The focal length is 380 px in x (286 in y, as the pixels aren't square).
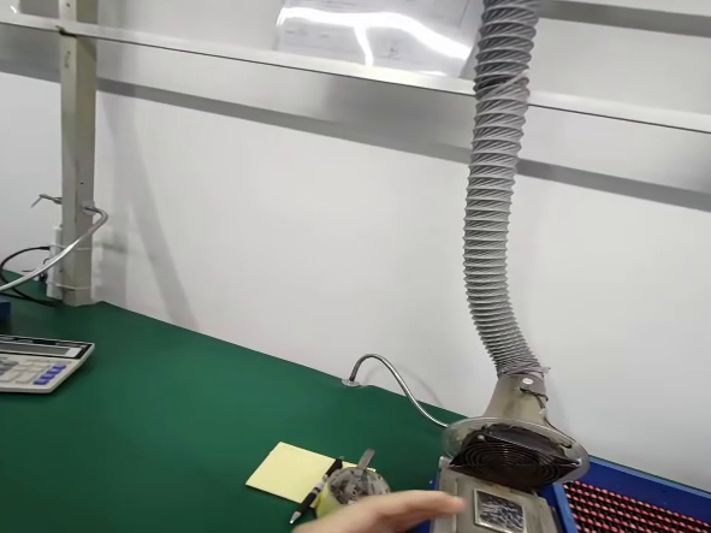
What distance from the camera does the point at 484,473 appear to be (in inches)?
16.02

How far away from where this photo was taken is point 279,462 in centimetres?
47.0

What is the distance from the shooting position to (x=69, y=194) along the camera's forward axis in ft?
3.068

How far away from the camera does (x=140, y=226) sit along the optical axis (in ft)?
3.379

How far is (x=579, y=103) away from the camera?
59.7 centimetres

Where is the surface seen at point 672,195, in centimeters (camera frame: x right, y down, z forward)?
(50.6, -14.4, 60.7)

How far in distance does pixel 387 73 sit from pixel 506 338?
60.0cm

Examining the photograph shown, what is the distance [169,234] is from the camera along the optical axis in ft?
3.292

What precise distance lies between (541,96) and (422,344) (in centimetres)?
60.2

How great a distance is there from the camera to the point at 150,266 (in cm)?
105.0

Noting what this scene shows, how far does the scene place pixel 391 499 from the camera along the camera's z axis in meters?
0.158

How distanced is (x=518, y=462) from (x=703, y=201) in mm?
596

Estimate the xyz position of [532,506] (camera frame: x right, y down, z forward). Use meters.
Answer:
(0.206, 0.367, 0.353)

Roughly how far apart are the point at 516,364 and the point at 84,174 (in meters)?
1.011

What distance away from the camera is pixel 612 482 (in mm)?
516

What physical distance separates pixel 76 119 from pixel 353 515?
1044mm

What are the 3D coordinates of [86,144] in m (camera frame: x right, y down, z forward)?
(-0.541, -0.310, 0.905)
